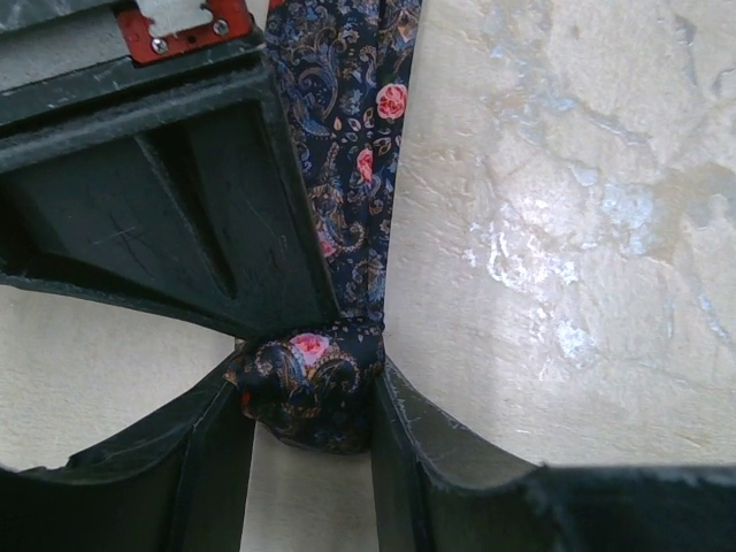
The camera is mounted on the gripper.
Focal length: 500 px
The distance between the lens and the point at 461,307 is 6.3 inches.
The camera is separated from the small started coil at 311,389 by 4.8 inches.
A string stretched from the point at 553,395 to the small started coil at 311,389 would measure 3.2 inches.
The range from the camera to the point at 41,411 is 6.0 inches.
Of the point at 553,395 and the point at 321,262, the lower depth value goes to the point at 321,262.
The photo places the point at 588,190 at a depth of 6.6 inches.
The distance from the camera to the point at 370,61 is 6.2 inches.
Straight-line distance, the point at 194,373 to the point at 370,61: 4.5 inches.
